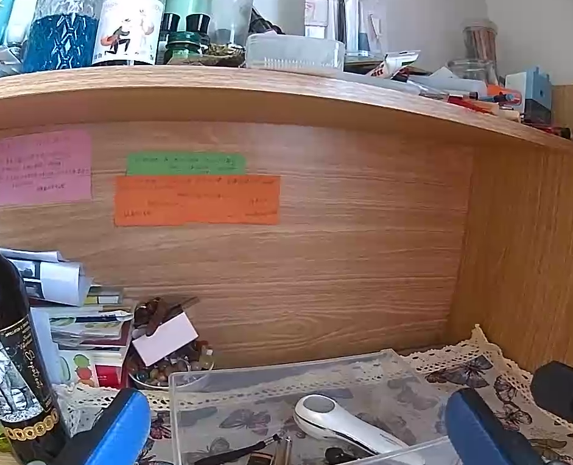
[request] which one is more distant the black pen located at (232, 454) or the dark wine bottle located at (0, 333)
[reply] black pen
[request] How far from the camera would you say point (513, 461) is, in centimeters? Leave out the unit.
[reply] 5.8
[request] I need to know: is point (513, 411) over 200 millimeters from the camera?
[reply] Yes
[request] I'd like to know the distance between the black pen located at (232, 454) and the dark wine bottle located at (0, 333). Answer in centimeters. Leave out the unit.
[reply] 24.2
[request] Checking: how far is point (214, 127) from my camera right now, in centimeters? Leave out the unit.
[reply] 43.1
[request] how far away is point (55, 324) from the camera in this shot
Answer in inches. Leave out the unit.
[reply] 12.1
